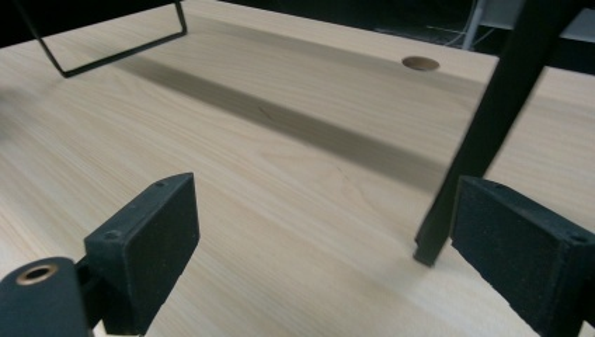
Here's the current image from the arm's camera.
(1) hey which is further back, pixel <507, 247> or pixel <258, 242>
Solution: pixel <258, 242>
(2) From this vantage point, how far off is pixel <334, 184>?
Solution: 28.2 cm
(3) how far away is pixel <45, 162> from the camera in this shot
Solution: 29.6 cm
